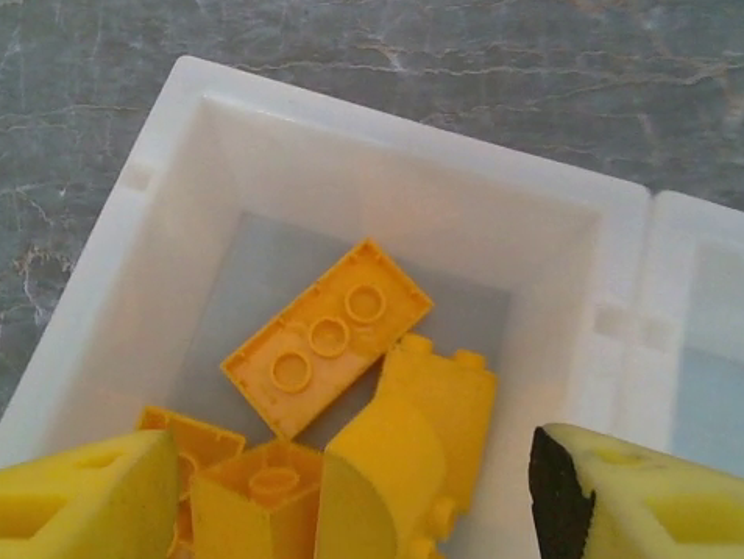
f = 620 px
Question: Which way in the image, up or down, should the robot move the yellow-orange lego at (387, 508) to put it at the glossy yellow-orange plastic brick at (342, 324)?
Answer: up

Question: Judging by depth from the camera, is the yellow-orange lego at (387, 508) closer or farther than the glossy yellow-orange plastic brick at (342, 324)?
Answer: closer

